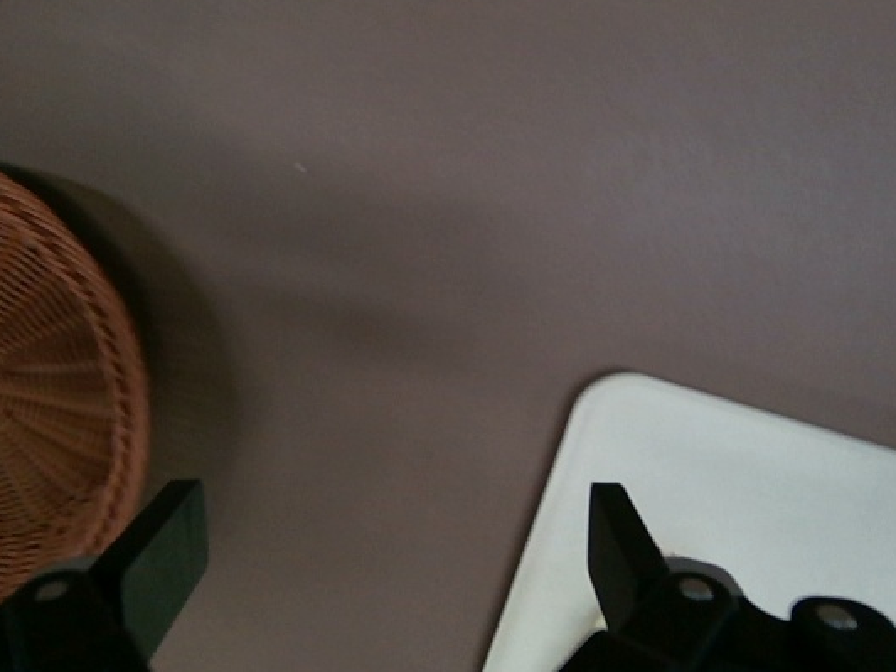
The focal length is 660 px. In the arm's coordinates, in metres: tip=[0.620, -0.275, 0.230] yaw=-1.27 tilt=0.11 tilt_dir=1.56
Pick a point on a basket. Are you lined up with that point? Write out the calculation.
Basket: pixel (10, 406)
Going straight down, the gripper lands at: (466, 317)
Offset right in the picture ≈ -0.284 m
Offset up in the picture ≈ -0.056 m
Picture right, in the arm's axes = (cos(yaw), sin(yaw)) = (cos(-1.27), sin(-1.27)) = (0.296, -0.955)
Picture up, in the arm's axes = (-sin(yaw), cos(yaw)) = (0.955, 0.296)
Move = offset right × picture right + offset up × picture up = -0.284 × (0.296, -0.955) + (-0.056) × (0.955, 0.296) = (-0.138, 0.255) m
New position = tip + move = (0.620, -0.275) + (-0.138, 0.255) = (0.482, -0.020) m
Length of the move = √((-0.138)² + 0.255²) = 0.290 m
Lined up (within 0.02 m)? 0.290 ≥ 0.02, so no
